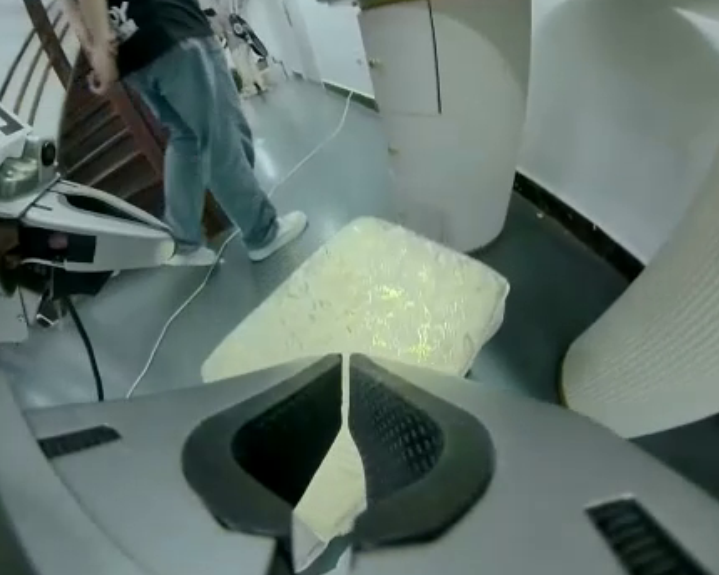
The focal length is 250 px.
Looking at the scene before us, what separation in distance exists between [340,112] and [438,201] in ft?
5.64

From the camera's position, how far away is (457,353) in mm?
270

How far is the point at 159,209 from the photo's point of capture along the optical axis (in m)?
1.18

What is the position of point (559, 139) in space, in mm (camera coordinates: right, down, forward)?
(658, -442, 606)

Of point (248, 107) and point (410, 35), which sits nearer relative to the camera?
point (410, 35)

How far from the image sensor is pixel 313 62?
2.16 metres

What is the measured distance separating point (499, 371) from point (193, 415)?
2.425 ft

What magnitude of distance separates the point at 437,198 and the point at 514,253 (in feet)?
1.26

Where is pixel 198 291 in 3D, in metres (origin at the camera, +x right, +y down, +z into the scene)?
(-0.716, 0.041, 1.019)

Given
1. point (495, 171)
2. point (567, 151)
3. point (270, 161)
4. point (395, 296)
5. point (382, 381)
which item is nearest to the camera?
point (382, 381)

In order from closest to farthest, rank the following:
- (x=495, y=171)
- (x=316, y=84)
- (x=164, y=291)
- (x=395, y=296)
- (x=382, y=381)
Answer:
1. (x=382, y=381)
2. (x=395, y=296)
3. (x=495, y=171)
4. (x=164, y=291)
5. (x=316, y=84)

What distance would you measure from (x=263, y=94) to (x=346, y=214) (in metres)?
3.29

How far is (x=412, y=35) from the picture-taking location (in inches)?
12.43

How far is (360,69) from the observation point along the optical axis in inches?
57.37

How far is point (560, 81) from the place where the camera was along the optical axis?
46.7cm

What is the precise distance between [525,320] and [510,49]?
686 millimetres

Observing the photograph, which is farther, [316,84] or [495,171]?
[316,84]

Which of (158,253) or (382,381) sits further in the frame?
(158,253)

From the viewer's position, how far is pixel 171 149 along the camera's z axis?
58.1 centimetres

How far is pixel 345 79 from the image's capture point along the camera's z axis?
5.777 feet

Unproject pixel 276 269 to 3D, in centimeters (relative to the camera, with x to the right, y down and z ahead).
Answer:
(-33.7, -6.6, 100.1)

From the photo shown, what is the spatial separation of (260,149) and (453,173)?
5.626ft

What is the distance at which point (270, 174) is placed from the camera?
1427 mm
